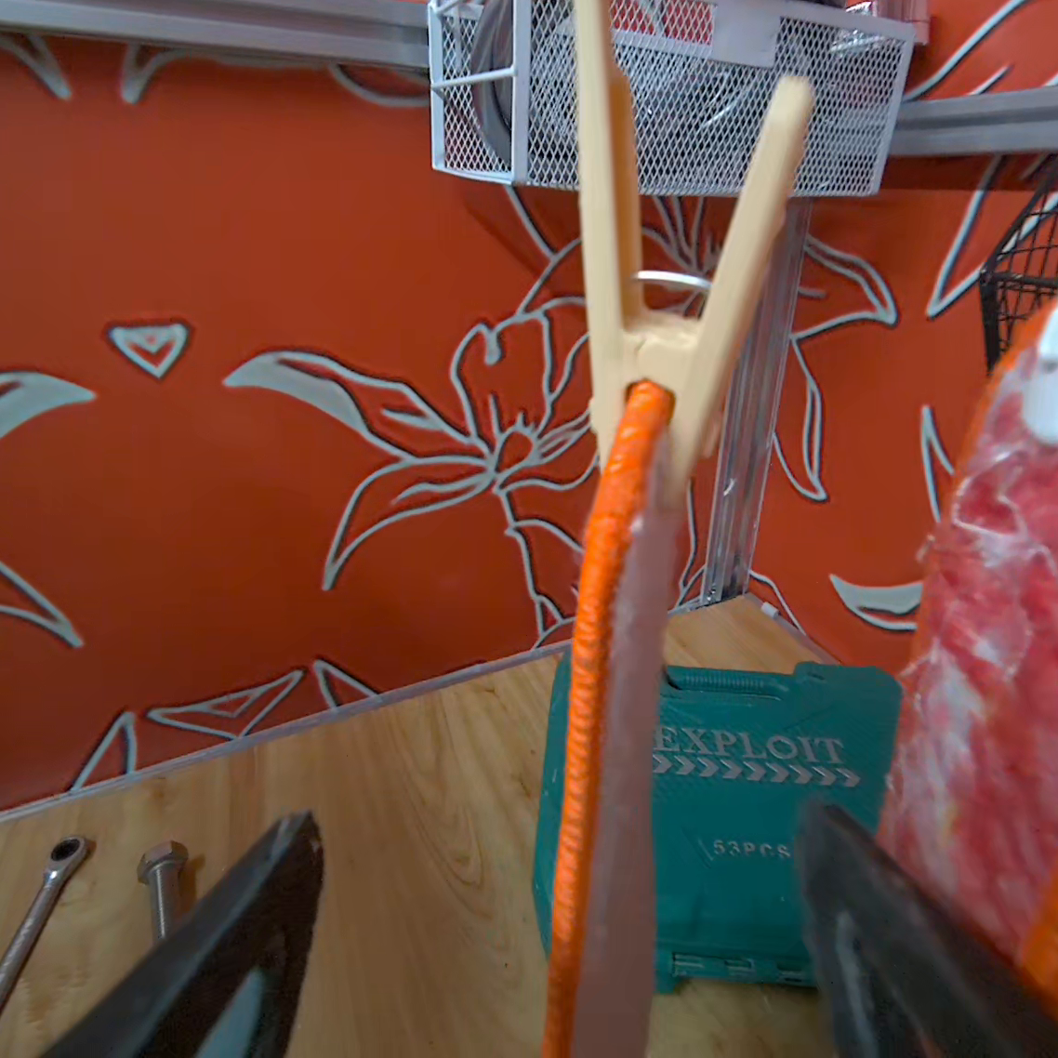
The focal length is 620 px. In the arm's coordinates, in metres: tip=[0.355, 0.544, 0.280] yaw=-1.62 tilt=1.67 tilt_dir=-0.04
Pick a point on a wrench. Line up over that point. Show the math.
Wrench: at (34, 927)
Spot straight below the gripper: (563, 842)
Gap right in the image ≈ -0.267 m
Gap up in the image ≈ 0.154 m, ignoring height (the point only appears below the landing spot because of the viewpoint)
Image right, in the arm's axes = (cos(yaw), sin(yaw)) = (cos(-1.62), sin(-1.62)) = (-0.049, -0.999)
Image up, in the arm's axes = (-sin(yaw), cos(yaw)) = (0.999, -0.049)
Move = gap right × image right + gap up × image up = -0.267 × (-0.049, -0.999) + 0.154 × (0.999, -0.049) = (0.167, 0.259) m
Target = tip + move = (0.355, 0.544) + (0.167, 0.259) = (0.522, 0.803) m
Distance to move = √(0.167² + 0.259²) = 0.308 m
Lined up already (within 0.02 m)? 0.308 ≥ 0.02, so no
